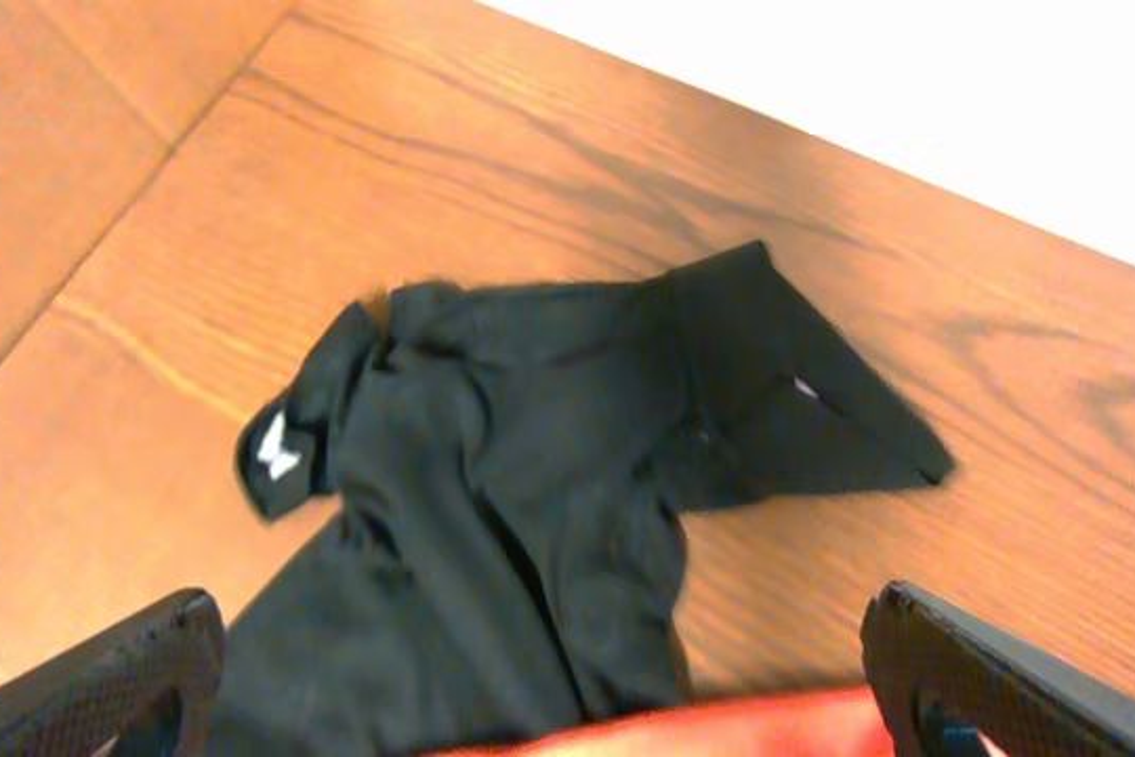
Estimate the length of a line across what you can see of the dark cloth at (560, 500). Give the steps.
Real span ~ 35.5 cm
Opposite edges: (321, 530), (947, 453)
Span in the image = sqrt((947 - 321)**2 + (530 - 453)**2) = 631 px
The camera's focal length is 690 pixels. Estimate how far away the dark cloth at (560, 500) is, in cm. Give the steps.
Distance from the camera = focal length * real span / span in the image = 690 * 35.5 / 631 = 38.8 cm
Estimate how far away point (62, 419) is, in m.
0.418
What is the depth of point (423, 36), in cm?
50.5
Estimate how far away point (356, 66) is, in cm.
49.9
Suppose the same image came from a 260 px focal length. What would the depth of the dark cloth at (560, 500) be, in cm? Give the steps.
Distance from the camera = focal length * real span / span in the image = 260 * 35.5 / 631 = 14.6 cm
